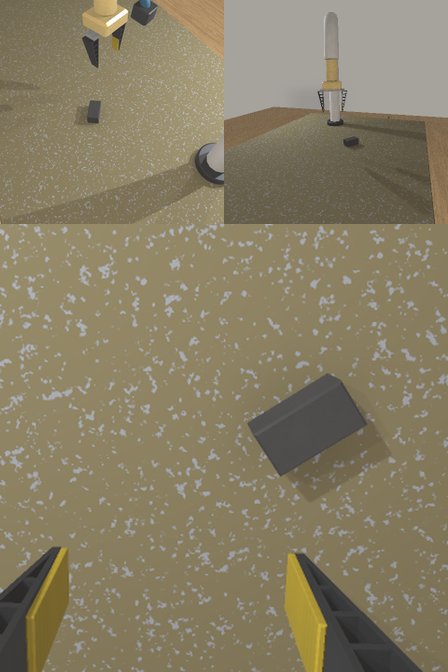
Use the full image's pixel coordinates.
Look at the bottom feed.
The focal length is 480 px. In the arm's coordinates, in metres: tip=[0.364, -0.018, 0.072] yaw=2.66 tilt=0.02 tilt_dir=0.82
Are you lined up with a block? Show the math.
Block: at (306, 423)
Where the gripper would land: (182, 441)
Error right in the picture ≈ 0.064 m
Error up in the picture ≈ 0.020 m
Picture right, in the arm's axes = (cos(yaw), sin(yaw)) = (cos(2.66), sin(2.66)) = (-0.886, 0.463)
Picture up, in the arm's axes = (-sin(yaw), cos(yaw)) = (-0.463, -0.886)
Move = error right * picture right + error up * picture up = 0.064 * (-0.886, 0.463) + 0.020 * (-0.463, -0.886) = (-0.066, 0.012) m
Goal = tip + move = (0.364, -0.018) + (-0.066, 0.012) = (0.298, -0.006) m
Distance to move = sqrt((-0.066)^2 + 0.012^2) = 0.067 m
Lined up (within 0.02 m)? 0.067 >= 0.02, so no
